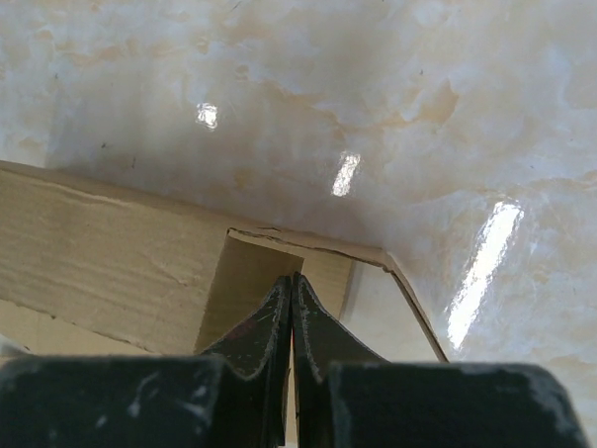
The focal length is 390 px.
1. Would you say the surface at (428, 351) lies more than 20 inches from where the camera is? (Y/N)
N
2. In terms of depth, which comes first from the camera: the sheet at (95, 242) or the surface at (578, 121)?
the sheet at (95, 242)
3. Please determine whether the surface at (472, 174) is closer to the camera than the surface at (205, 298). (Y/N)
N
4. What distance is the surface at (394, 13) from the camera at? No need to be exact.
8 inches
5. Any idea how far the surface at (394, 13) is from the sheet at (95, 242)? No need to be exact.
7 inches
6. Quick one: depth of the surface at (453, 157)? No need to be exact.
8 inches
